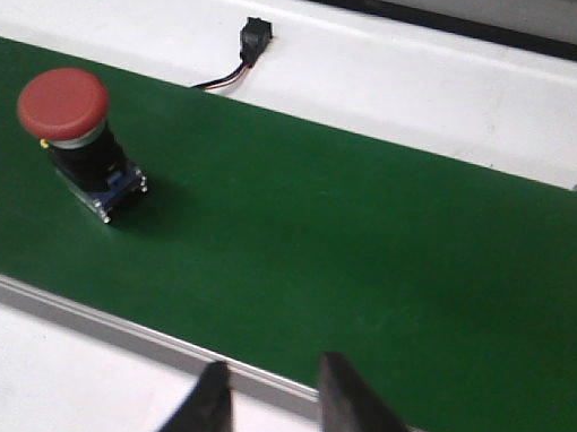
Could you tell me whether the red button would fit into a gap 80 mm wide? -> Yes
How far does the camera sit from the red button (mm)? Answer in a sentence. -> The photo places the red button at a depth of 232 mm.
